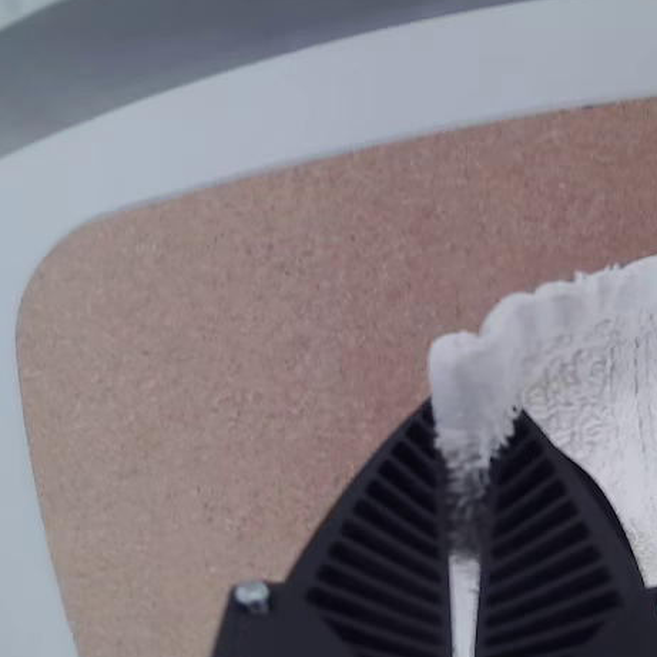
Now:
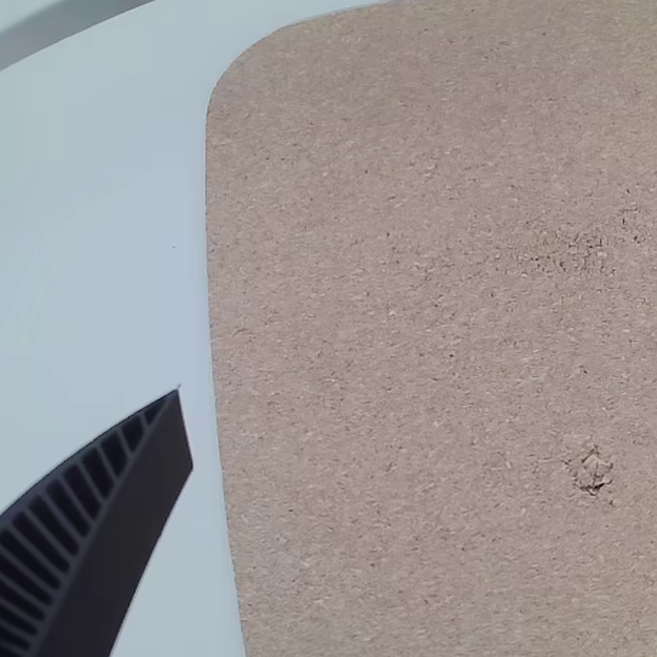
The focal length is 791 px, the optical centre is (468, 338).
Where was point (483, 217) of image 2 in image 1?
[292, 476]
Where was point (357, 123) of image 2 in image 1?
[156, 359]
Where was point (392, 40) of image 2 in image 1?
[186, 249]
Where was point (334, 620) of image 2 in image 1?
out of view
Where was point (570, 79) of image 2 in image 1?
[381, 298]
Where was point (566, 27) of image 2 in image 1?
[377, 225]
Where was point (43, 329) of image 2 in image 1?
out of view
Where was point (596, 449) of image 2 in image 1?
out of view
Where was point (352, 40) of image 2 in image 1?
[145, 248]
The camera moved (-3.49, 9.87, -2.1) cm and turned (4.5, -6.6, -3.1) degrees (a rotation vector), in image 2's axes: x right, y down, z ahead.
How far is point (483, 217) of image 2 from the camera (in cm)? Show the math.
In image 1: (292, 476)
Lens distortion: too large to triangulate
Estimated depth ~ 25.7 cm
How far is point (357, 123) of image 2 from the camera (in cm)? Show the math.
In image 1: (156, 359)
Lens distortion: too large to triangulate
Estimated depth ~ 27.2 cm
